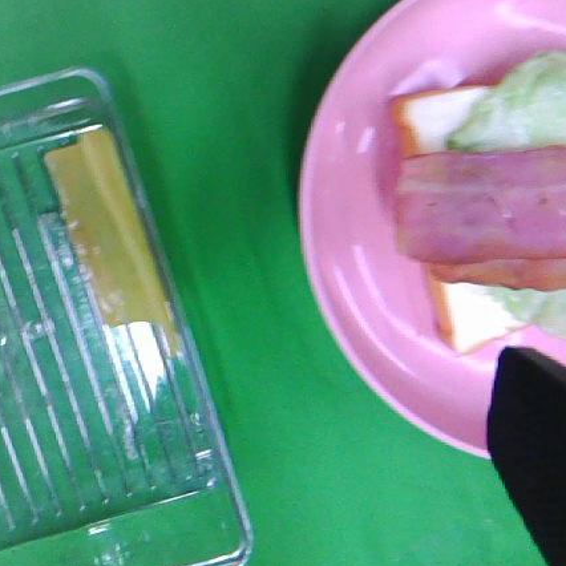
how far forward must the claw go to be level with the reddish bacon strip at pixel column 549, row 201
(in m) about 0.145 meters
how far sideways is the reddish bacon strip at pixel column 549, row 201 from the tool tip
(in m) right 0.131 meters
